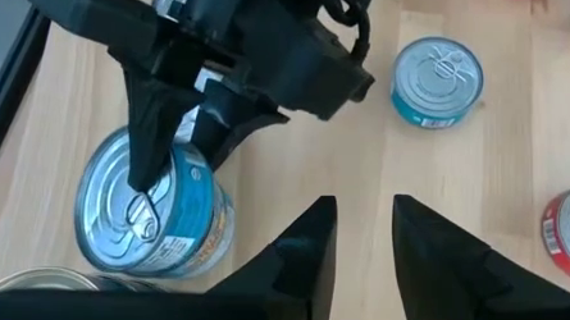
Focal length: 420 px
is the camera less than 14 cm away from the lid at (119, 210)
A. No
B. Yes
A
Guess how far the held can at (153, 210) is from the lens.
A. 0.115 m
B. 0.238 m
B
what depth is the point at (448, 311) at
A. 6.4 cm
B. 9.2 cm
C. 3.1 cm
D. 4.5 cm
A
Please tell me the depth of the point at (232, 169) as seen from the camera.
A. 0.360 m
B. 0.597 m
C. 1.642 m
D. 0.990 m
A
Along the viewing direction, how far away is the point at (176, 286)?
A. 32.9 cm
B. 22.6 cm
A
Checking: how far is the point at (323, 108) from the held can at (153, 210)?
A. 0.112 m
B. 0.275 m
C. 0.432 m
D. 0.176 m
A
